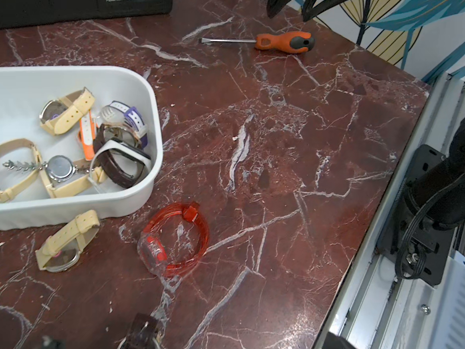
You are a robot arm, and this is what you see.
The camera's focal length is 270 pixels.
Operator: If the gripper visits the beige watch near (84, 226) and then comes home, is the outward part of the trip rightward as seen from the wrist camera?
Robot: no
Operator: Sweeping sideways from the photo's centre, which direction gets you to the edge without ever passing the beige watch, left or right?
Robot: right
